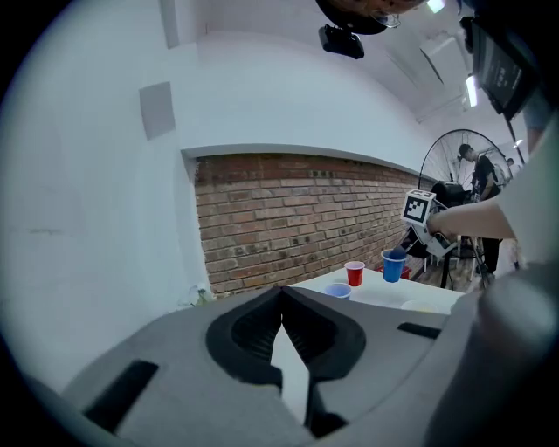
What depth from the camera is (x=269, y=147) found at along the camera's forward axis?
2.058 feet

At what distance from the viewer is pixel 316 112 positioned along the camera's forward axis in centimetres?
68.1

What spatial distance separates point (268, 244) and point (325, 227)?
1.266ft

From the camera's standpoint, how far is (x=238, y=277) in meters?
0.659

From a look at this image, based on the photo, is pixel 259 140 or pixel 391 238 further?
pixel 391 238

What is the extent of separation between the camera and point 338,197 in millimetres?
878

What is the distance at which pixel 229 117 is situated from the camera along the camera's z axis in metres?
0.526

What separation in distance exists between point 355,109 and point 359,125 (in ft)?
0.604

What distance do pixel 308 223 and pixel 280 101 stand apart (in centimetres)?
75.7

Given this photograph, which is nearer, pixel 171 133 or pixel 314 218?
pixel 171 133

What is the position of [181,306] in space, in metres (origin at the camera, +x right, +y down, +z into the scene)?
(-0.265, 0.223, 0.272)

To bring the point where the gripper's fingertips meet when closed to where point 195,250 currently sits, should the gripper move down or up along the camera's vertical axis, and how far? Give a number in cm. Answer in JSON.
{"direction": "down", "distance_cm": 7.2}

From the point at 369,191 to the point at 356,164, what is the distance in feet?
0.828

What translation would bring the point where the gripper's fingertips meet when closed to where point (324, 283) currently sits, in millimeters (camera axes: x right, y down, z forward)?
(175, 191, 385)

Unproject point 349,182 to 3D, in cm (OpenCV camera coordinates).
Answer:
(54.2, -32.1, 92.2)

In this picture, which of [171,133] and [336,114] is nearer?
[171,133]

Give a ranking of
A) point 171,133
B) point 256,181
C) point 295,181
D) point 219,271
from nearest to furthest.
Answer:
point 171,133, point 219,271, point 256,181, point 295,181

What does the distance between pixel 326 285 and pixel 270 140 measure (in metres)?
0.709

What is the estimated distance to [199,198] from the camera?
0.627 metres

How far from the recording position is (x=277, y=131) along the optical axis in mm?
603

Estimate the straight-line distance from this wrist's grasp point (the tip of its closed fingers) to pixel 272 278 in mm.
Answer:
656

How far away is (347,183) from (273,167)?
570 millimetres

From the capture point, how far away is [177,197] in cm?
45.0

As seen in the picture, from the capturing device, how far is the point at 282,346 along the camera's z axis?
0.226 meters

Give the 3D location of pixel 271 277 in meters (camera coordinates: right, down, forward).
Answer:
(-0.047, 0.303, 0.710)

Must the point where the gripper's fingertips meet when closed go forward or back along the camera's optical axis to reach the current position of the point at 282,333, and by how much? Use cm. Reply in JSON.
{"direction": "forward", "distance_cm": 15.5}

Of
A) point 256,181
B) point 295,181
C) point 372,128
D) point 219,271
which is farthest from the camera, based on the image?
point 372,128
